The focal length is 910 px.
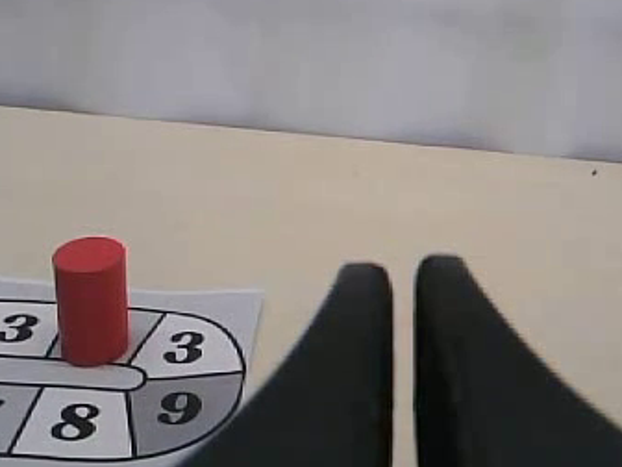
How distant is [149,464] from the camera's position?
0.425m

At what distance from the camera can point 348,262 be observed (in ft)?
1.871

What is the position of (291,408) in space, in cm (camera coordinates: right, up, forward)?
(-0.2, -1.5, 8.2)

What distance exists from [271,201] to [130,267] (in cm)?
11.9

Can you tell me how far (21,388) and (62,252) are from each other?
6.6 cm

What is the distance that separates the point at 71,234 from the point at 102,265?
0.457ft

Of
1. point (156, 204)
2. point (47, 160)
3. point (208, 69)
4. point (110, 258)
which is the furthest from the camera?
point (208, 69)

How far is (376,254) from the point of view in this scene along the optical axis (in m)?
0.578

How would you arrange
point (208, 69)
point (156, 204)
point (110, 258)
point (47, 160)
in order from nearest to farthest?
point (110, 258) < point (156, 204) < point (47, 160) < point (208, 69)

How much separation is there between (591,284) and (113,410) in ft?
0.950

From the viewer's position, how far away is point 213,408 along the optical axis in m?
0.456

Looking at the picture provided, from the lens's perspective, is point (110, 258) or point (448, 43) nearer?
point (110, 258)

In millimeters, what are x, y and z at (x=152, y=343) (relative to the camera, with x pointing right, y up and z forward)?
(-82, -56, 495)

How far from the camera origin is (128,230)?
593 millimetres

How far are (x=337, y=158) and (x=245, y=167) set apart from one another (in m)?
0.072

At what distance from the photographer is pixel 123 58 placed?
0.732m

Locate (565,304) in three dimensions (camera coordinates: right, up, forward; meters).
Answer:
(0.150, -0.042, 0.540)

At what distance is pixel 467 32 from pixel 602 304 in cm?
24.6

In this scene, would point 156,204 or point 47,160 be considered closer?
point 156,204

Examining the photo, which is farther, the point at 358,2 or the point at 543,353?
the point at 358,2

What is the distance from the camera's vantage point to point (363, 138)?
738 mm

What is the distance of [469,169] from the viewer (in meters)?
0.692

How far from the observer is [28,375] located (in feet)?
1.551
